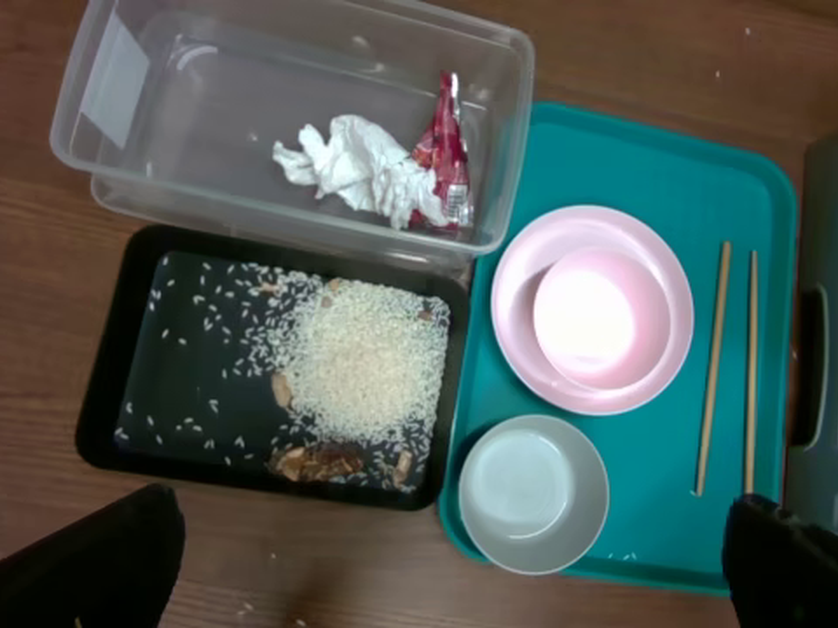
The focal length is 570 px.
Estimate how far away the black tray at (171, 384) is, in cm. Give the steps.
Physical span ≈ 27.6 cm
Opposite edges: (102, 341), (454, 403)
Apparent span = √((454 − 102)² + (403 − 341)²) = 357 px
Distance from the camera = focal length × physical span ÷ apparent span = 570 × 27.6 ÷ 357 = 44.1 cm
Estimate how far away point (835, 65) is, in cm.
61.0
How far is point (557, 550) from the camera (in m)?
0.448
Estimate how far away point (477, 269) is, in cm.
49.7
